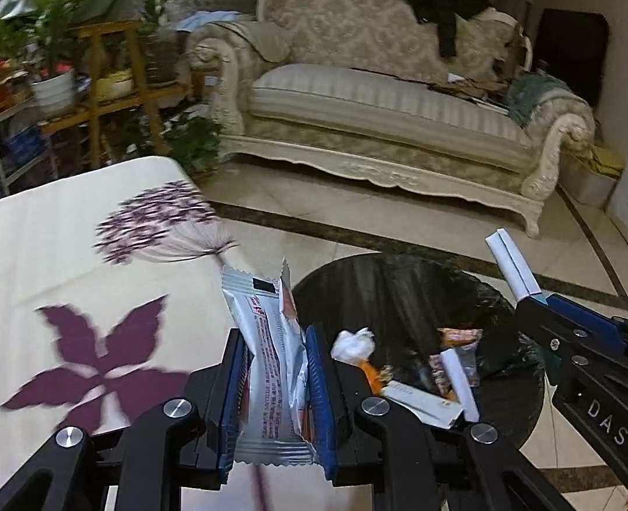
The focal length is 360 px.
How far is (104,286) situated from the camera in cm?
22.4

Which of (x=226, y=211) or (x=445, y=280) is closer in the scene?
(x=445, y=280)

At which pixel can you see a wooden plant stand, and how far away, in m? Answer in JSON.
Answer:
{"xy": [94, 97], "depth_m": 0.905}

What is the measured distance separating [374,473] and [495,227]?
5.663ft

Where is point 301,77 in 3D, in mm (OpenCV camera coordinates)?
(-40, -759, 1399)

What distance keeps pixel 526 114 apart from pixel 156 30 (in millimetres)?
1560

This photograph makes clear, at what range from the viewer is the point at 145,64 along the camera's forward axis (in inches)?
39.81

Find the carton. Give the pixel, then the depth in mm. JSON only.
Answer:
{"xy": [513, 265], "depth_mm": 179}

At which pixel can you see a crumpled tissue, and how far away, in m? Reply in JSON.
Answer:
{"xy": [353, 344], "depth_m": 0.364}

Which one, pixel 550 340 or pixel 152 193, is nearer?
pixel 550 340

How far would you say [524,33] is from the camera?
1.510m

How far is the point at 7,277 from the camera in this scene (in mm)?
213

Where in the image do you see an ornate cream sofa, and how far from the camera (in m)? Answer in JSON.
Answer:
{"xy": [388, 104], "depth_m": 1.349}

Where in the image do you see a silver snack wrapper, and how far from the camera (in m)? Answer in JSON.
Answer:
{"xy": [271, 355], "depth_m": 0.103}

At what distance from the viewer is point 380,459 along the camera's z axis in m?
0.065

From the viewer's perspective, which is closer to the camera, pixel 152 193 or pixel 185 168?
pixel 152 193

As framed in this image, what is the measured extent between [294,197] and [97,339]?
54.46 inches

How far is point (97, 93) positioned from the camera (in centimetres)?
90.7

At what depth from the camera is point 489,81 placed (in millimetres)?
1604

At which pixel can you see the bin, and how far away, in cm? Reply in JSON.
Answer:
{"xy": [417, 291], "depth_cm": 41.3}

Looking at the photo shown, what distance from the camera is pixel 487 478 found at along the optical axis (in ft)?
0.175

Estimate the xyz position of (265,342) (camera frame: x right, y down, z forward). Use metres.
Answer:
(-0.014, 0.027, 0.106)

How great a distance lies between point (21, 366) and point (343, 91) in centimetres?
145.2
